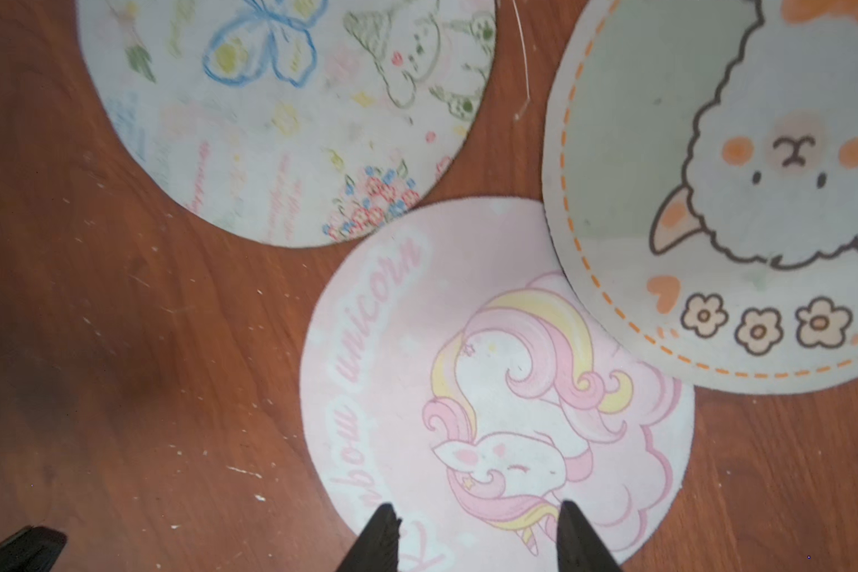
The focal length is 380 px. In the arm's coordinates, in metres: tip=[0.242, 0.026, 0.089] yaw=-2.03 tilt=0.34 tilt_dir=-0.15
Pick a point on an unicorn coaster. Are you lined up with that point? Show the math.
Unicorn coaster: pixel (477, 407)
Where the gripper would land: (502, 406)
Offset right in the image ≈ -0.011 m
Offset up in the image ≈ 0.000 m
Image right, in the arm's axes = (cos(yaw), sin(yaw)) = (cos(-2.03), sin(-2.03)) = (-0.443, -0.896)
Image up, in the arm's axes = (-sin(yaw), cos(yaw)) = (0.896, -0.443)
Move = offset right * image right + offset up * image up = -0.011 * (-0.443, -0.896) + 0.000 * (0.896, -0.443) = (0.005, 0.010) m
Target = tip + move = (0.242, 0.026) + (0.005, 0.010) = (0.247, 0.036) m
Distance to move = sqrt(0.005^2 + 0.010^2) = 0.011 m
Lined up (within 0.02 m)? 0.011 < 0.02, so yes
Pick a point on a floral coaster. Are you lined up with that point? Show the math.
Floral coaster: pixel (790, 144)
Where the gripper would land: (502, 406)
Offset right in the image ≈ 0.108 m
Offset up in the image ≈ 0.104 m
Image right, in the arm's axes = (cos(yaw), sin(yaw)) = (cos(-2.03), sin(-2.03)) = (-0.443, -0.896)
Image up, in the arm's axes = (-sin(yaw), cos(yaw)) = (0.896, -0.443)
Move = offset right * image right + offset up * image up = 0.108 * (-0.443, -0.896) + 0.104 * (0.896, -0.443) = (0.045, -0.143) m
Target = tip + move = (0.242, 0.026) + (0.045, -0.143) = (0.287, -0.117) m
Distance to move = sqrt(0.045^2 + (-0.143)^2) = 0.150 m
Lined up (within 0.02 m)? 0.150 >= 0.02, so no
